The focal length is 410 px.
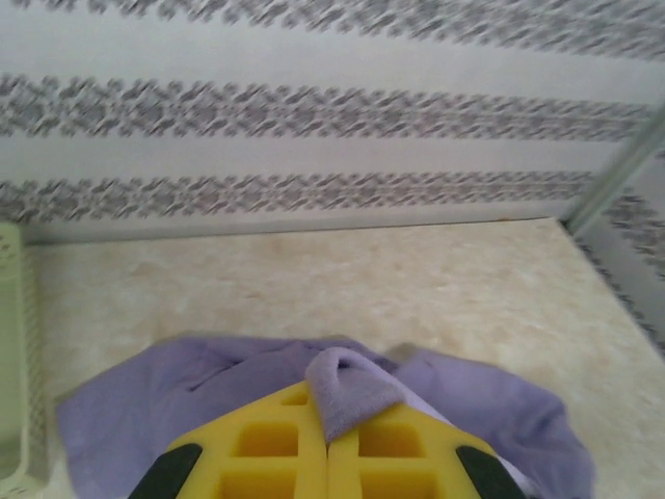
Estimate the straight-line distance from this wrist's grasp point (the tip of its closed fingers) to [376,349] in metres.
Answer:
0.464

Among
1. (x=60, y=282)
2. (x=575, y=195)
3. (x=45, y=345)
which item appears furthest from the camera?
(x=575, y=195)

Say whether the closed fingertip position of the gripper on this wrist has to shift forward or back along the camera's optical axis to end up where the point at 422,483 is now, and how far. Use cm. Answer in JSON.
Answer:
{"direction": "back", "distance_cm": 3.4}

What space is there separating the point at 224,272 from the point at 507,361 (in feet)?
1.358

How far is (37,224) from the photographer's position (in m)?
0.535

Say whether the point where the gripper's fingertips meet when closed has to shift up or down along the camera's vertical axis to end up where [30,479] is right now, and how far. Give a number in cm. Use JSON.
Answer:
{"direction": "down", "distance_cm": 16.0}

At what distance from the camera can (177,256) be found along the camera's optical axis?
22.87 inches

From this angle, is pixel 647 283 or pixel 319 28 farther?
pixel 647 283

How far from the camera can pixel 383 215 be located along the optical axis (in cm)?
68.4

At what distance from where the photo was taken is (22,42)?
14.80 inches

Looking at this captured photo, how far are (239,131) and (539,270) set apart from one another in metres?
0.538

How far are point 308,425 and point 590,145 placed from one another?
773mm

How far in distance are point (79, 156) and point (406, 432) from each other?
52.7 centimetres

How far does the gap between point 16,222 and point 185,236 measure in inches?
8.32

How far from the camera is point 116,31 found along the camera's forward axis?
38.7 cm

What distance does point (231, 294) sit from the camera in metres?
0.556

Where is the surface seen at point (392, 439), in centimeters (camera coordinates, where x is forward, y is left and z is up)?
(7.2, -1.2, -3.3)

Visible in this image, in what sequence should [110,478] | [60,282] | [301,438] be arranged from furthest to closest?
1. [60,282]
2. [110,478]
3. [301,438]

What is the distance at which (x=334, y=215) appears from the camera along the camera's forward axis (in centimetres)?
65.9

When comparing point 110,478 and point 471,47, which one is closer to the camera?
point 110,478

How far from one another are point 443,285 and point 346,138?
0.880ft

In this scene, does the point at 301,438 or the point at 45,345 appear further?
the point at 45,345

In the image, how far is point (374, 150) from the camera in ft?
1.892

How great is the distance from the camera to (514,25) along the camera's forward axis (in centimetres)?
47.8

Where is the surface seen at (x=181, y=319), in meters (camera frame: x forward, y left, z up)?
(0.520, 0.184, -0.085)

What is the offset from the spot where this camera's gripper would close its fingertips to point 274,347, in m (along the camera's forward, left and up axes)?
(0.398, 0.062, -0.080)

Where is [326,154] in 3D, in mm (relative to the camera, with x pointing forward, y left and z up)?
(562, -2, 135)
